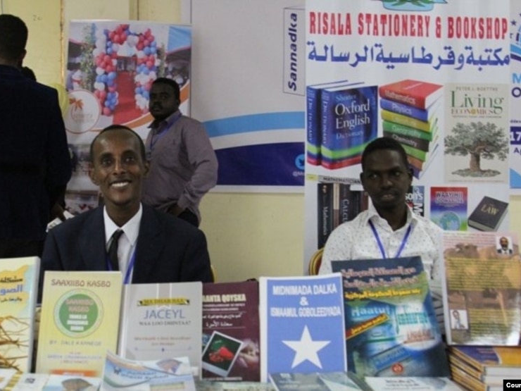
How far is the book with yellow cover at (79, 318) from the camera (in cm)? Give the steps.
Edges: (79, 271), (79, 375)
Real size ≈ 23.9 cm
Apparent size = 375 - 271 = 104 px
Focal length ≈ 610 px
Distance from the camera = focal length × real size / apparent size = 610 × 23.9 / 104 = 140.2 cm
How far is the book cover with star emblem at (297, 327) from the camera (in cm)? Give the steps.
Edges: (302, 276), (302, 372)
Real size ≈ 22.3 cm
Apparent size = 372 - 276 = 96 px
Distance from the camera = focal length × real size / apparent size = 610 × 22.3 / 96 = 141.7 cm
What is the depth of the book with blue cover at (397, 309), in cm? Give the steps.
Edges: (389, 258), (389, 376)
Real size ≈ 27.8 cm
Apparent size = 376 - 258 = 118 px
Distance from the camera = focal length × real size / apparent size = 610 × 27.8 / 118 = 143.7 cm
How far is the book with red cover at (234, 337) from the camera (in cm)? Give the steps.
Edges: (232, 282), (232, 380)
Real size ≈ 23.0 cm
Apparent size = 380 - 282 = 98 px
Distance from the camera = focal length × real size / apparent size = 610 × 23.0 / 98 = 143.2 cm
